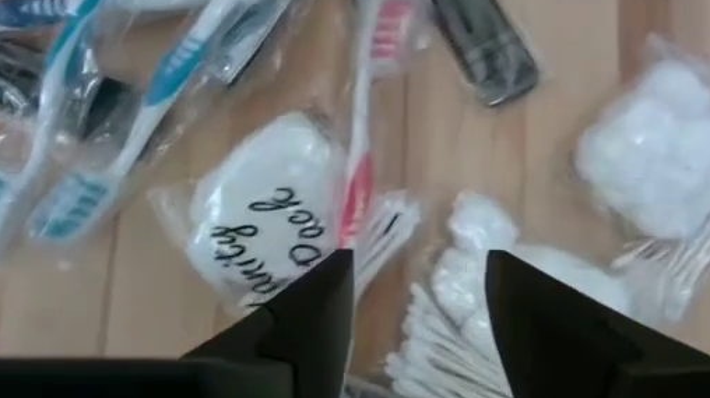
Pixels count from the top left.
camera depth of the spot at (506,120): 8 in.
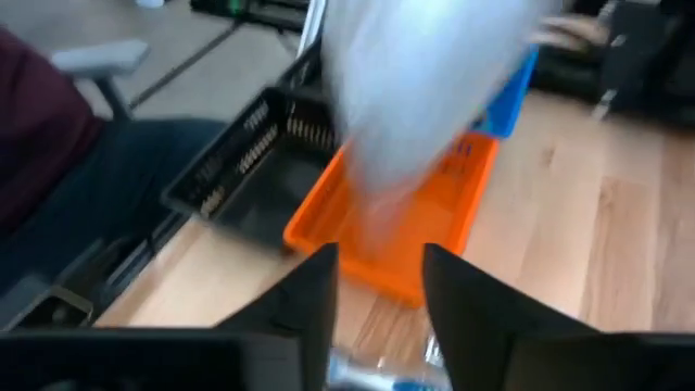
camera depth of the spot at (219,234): 12 in.
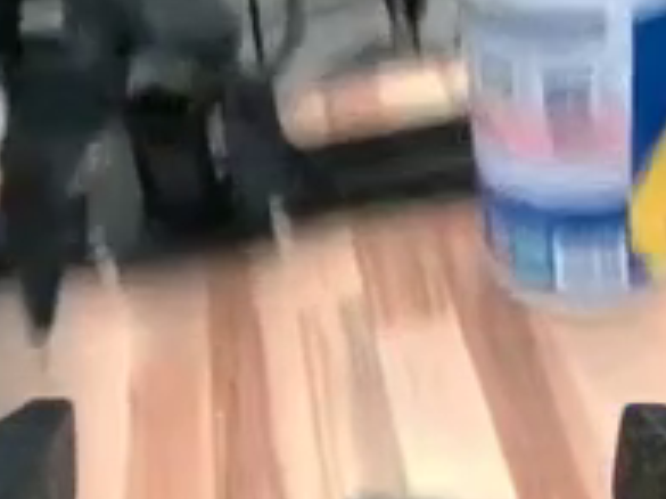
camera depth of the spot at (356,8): 112 in.
